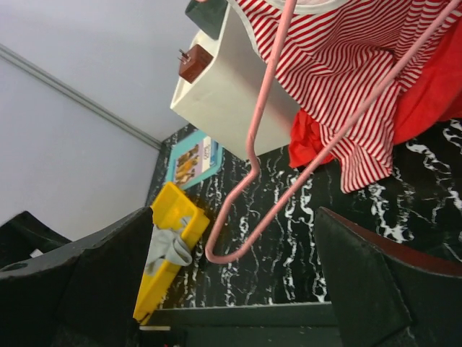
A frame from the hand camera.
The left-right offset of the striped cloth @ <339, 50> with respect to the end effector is 0.165 m right.
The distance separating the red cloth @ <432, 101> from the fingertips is 0.428 m.
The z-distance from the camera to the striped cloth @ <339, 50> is 0.428 m.
